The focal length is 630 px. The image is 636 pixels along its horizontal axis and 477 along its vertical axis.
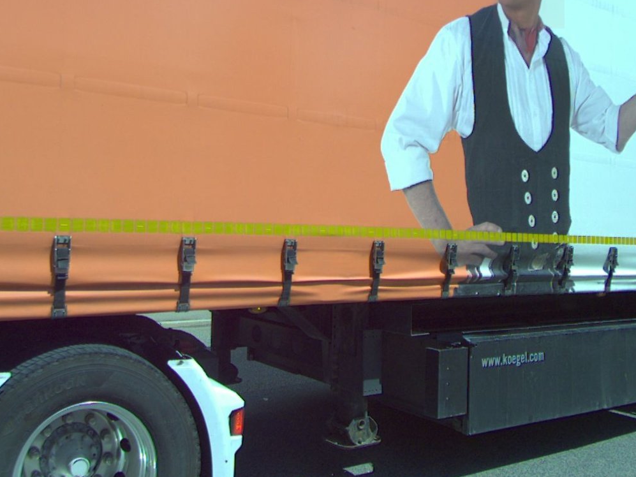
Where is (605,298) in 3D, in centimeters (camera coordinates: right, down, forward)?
(238, 48, 580)

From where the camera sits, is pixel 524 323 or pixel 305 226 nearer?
pixel 305 226

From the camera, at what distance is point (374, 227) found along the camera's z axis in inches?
134

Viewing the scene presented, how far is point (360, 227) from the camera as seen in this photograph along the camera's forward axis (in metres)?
3.30

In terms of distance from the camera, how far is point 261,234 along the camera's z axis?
9.51ft

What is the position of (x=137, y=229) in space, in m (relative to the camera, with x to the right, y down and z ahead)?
(-0.72, -0.03, 2.42)

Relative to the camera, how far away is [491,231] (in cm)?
402

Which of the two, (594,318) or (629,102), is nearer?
(629,102)

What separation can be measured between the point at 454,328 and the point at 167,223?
2.60 m

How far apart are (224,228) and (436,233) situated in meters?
1.26

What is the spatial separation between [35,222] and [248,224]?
96 centimetres

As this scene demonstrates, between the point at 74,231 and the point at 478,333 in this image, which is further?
the point at 478,333

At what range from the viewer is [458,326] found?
4.55 metres

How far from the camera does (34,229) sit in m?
2.15

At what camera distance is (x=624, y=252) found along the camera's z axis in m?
4.87

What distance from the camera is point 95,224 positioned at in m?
2.29

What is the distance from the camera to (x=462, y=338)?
4.23 meters

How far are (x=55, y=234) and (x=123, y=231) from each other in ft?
0.85

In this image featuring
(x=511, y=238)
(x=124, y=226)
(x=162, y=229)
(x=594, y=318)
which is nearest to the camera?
(x=162, y=229)

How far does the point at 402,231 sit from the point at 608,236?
6.72ft

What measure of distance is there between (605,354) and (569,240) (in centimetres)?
82

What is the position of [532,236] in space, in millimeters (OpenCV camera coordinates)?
(1338, -18, 4285)

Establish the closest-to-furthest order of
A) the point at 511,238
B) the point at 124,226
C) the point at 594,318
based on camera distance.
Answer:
the point at 124,226, the point at 511,238, the point at 594,318
